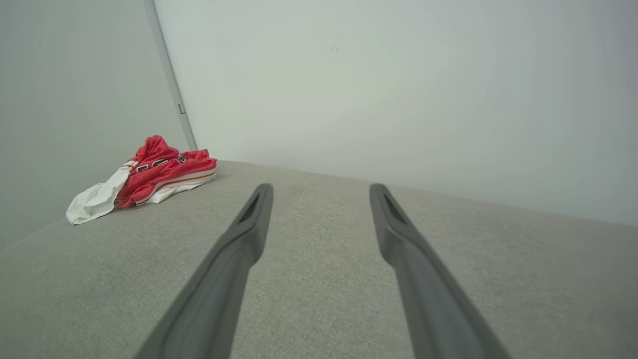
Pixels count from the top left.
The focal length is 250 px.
As for the surface at <578, 226> and the surface at <340, 310>, the farther away is the surface at <578, 226>.
The difference in camera distance, the surface at <256, 127> minus the surface at <580, 188>, is 14.1 inches.
The photo places the surface at <69, 280> at a depth of 11.6 inches.
distance from the surface at <294, 251> to the surface at <580, 188> is roughly 22.8 inches
A straight line from the surface at <340, 310> to the surface at <578, 226> would be 14.0 inches long.
